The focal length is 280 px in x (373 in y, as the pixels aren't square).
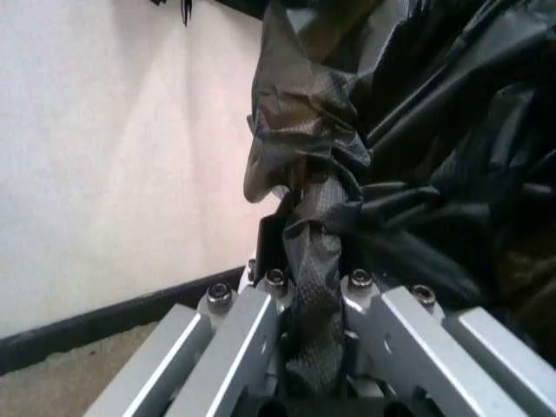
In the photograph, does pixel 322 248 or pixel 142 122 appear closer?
pixel 322 248

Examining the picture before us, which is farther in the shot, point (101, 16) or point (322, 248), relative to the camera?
point (101, 16)

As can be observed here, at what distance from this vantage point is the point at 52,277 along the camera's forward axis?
40.3 cm

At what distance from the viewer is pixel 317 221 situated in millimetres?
104

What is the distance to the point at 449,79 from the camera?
132 mm

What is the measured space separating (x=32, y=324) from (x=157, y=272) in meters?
0.18

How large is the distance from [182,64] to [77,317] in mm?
344

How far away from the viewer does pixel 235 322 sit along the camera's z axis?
3.01 inches

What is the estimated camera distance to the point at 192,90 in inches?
14.74

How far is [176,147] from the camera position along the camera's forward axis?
0.40m

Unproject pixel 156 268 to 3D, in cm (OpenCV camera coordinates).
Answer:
(-20.2, 7.5, 47.3)

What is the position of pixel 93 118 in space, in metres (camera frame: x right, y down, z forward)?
(-0.222, -0.083, 0.339)

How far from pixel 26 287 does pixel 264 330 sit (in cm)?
47.1

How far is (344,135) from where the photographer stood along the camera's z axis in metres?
0.11

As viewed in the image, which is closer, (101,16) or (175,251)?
(101,16)

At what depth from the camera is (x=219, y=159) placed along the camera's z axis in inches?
17.12

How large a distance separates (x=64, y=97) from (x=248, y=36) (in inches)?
8.88
